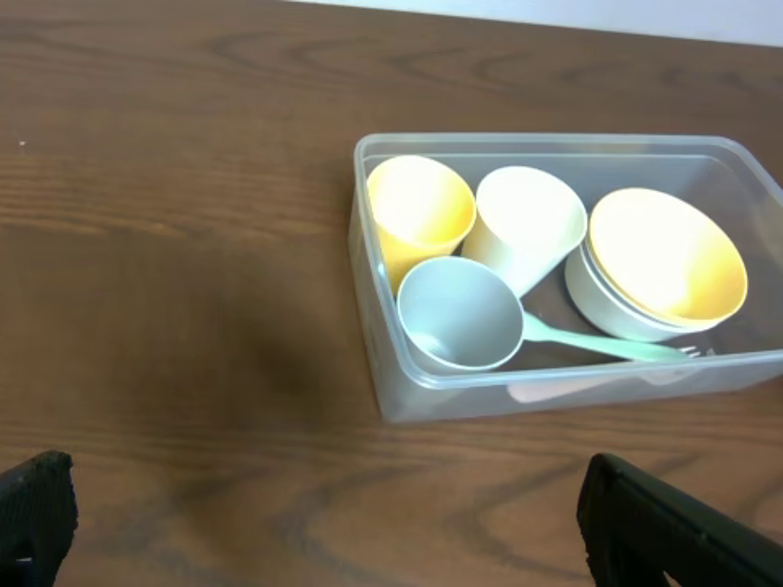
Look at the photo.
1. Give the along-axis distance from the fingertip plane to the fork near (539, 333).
10.7 in
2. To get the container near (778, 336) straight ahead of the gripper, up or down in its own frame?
down
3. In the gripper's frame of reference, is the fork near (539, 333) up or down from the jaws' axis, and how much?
down by 5.0 in
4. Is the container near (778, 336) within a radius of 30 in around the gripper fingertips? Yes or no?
yes
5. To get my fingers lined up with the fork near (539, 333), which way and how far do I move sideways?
right by 6.4 in
